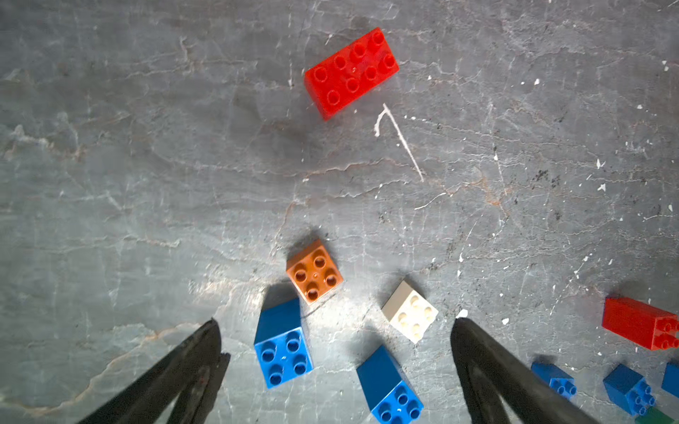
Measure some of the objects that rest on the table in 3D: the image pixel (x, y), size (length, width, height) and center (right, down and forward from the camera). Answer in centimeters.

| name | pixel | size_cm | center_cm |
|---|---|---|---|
| blue toy brick | [280, 345] | [3.5, 3.1, 4.1] | [-4.0, 8.4, 17.5] |
| white toy brick | [406, 310] | [3.2, 3.1, 2.2] | [5.8, 7.7, 20.4] |

